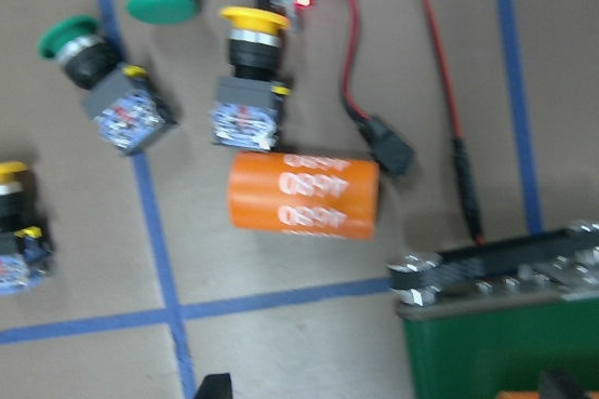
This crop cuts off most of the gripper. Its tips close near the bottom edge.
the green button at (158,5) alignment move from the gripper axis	115 mm to the left, 152 mm up.
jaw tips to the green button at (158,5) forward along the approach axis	134 mm.
